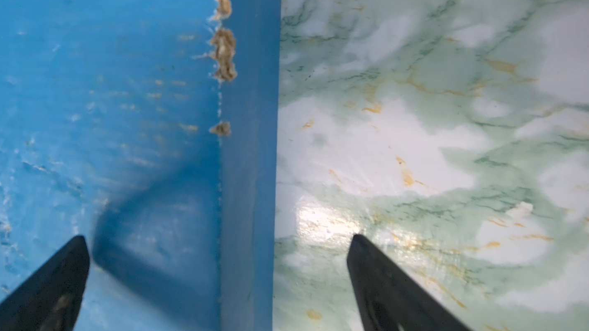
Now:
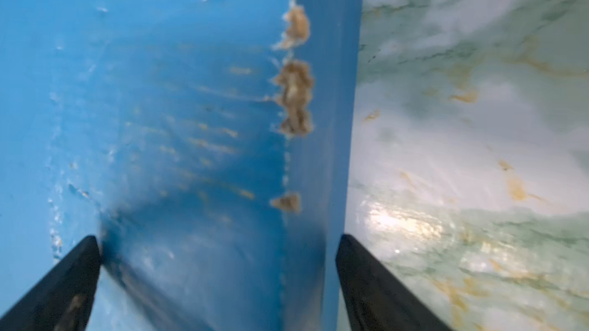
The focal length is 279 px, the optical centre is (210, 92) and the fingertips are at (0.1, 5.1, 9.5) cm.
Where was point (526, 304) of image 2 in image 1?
[415, 265]
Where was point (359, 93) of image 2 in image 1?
[298, 105]
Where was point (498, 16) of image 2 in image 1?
[393, 49]
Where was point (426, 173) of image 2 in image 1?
[348, 169]
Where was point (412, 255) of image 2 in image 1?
[339, 237]
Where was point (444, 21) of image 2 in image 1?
[358, 51]
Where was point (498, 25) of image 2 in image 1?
[393, 56]
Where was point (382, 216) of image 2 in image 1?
[316, 207]
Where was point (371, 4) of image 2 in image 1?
[307, 33]
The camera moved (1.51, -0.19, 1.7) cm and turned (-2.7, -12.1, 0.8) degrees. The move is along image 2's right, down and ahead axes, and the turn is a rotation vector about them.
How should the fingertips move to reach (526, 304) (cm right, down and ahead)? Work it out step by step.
Match in image 1: (415, 265)
Lens distortion: small, but non-square pixels can throw off triangulation
Depth ~ 12.3 cm
Right of the camera ~ 14.0 cm
Down from the camera ~ 8.8 cm
Offset = (right, down, depth) - fingertips = (14.0, 8.8, 12.3) - (0.1, 5.1, 9.5) = (13.9, 3.7, 2.8) cm
Would closing now pinch that exact spot? no
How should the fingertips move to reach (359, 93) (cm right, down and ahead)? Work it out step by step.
Match in image 1: (298, 105)
Lens distortion: small
Corrected for the turn = (298, 105) rotated by (2.7, 12.1, -0.8) degrees = (369, 91)
Shift in x = 369 - 359 = 10 px
Pixels from centre = 369 - 210 = 159 px
Depth = (focal length * move right - pixels from centre * move ahead) / shift = (279 * 1.51 - 159 * 1.7) / 10 = (421.29 - 270.3) / 10 = 150.99 / 10 = 15.1 cm
Right of the camera = (x - centre x) * depth / focal length = (359 - 210) * 15.1 / 279 = 8.1 cm
Down from the camera = (y - centre y) * depth / focal length = (93 - 92) * 15.1 / 279 = 0.1 cm
Offset = (right, down, depth) - fingertips = (8.1, 0.1, 15.1) - (0.1, 5.1, 9.5) = (8.0, -5.0, 5.6) cm
Would closing now pinch that exact spot? no
